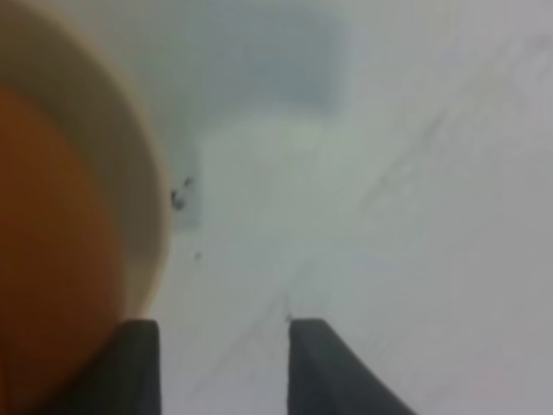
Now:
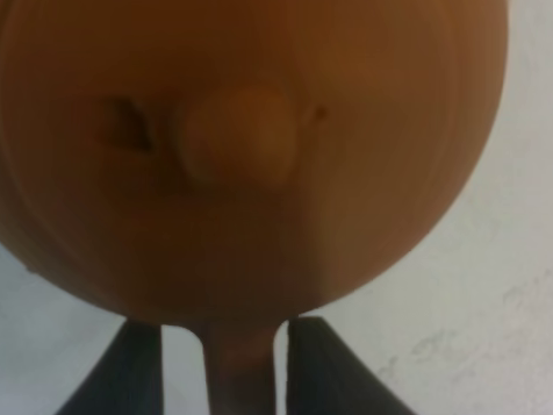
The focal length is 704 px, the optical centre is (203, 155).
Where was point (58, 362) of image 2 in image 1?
out of view
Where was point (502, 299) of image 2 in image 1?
[197, 407]
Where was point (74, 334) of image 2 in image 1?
out of view
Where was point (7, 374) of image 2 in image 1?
out of view
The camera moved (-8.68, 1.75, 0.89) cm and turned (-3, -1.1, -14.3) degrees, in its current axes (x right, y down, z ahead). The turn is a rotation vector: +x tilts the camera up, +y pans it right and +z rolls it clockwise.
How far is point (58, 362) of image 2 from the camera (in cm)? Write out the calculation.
In image 1: out of view, so can't triangulate
Estimated depth ≈ 18.9 cm
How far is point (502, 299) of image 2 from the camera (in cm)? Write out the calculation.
In image 1: (197, 407)
Lens distortion: small
Corrected for the turn = (197, 407) rotated by (3, 1.1, 14.3) degrees = (154, 359)
Parallax in x = 154 - 502 = -348 px
Pixels from centre = 154 - 203 = -49 px
Depth = (focal length × move right - pixels from centre × move ahead) / parallax = (704 × (-8.68) - (-49) × 0.89) / (-348) = (-6110.72 - (-43.61)) / (-348) = -6067.11 / (-348) = 17.4 cm
